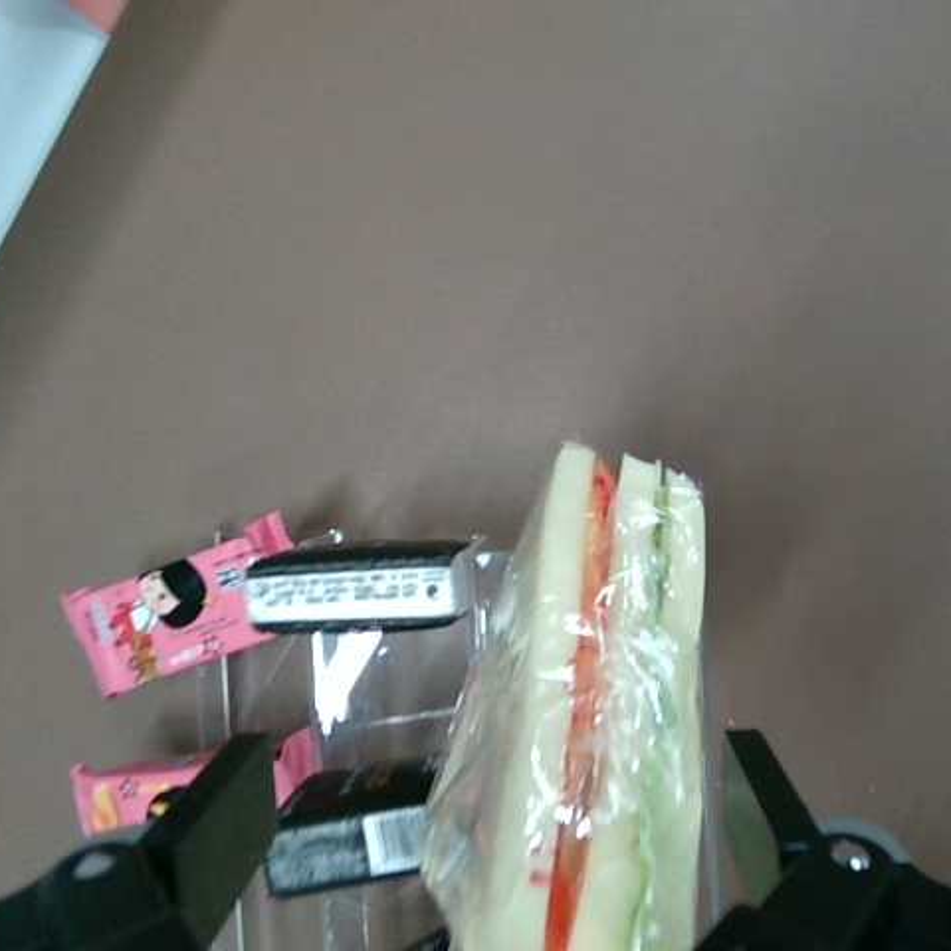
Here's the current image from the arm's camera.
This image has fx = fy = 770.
### What planar nudge makes the fingers point straight at the sandwich near x=585, y=755?
Right: 17 mm / down: 12 mm

### How far is the sandwich near x=585, y=755 beyond where the jaws currently end, along the gripper axis?
15 mm

